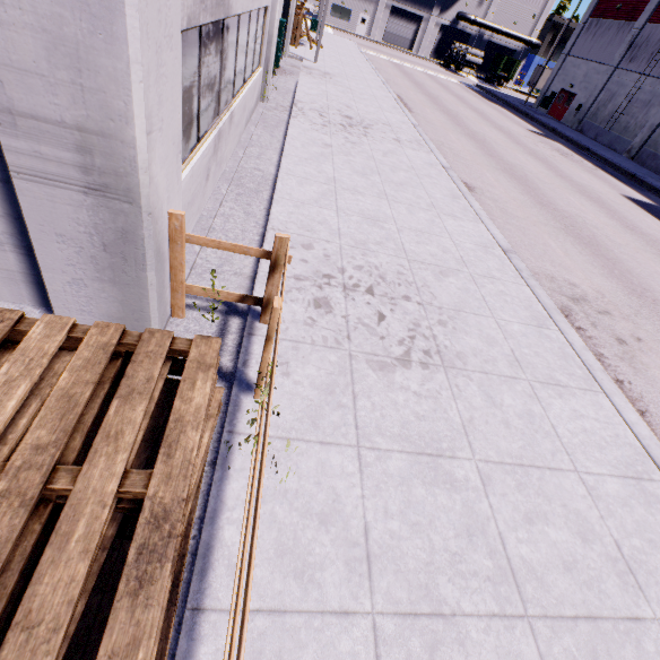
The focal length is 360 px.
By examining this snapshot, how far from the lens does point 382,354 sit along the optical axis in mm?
4491

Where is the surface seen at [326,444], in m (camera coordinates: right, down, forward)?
(-0.04, 1.07, 3.41)

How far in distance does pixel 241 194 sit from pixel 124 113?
4.62 m

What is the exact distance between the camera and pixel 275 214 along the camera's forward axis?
20.8 ft

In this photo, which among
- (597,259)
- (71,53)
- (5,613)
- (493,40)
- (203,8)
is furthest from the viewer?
(493,40)

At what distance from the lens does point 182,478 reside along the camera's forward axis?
177 cm

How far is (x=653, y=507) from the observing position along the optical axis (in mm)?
3899

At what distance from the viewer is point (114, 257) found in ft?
10.3

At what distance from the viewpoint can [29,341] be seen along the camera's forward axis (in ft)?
6.79

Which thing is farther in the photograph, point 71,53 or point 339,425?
point 339,425

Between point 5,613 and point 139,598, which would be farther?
point 5,613

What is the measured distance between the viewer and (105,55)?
2156 mm

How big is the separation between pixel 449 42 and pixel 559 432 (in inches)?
2767

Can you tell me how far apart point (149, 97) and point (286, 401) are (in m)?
2.72

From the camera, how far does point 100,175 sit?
265 cm

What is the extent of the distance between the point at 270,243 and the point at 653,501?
571cm

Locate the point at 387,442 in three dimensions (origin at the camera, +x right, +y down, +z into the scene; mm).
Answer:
(565, 1107, 3606)

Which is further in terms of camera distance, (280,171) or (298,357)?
(280,171)

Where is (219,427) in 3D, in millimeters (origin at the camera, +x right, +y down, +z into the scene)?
(-1030, 911, 3411)

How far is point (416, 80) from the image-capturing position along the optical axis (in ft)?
99.0

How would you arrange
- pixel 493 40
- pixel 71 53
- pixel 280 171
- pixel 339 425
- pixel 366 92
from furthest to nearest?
pixel 493 40, pixel 366 92, pixel 280 171, pixel 339 425, pixel 71 53

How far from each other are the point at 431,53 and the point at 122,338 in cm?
7142

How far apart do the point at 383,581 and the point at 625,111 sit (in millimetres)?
39332
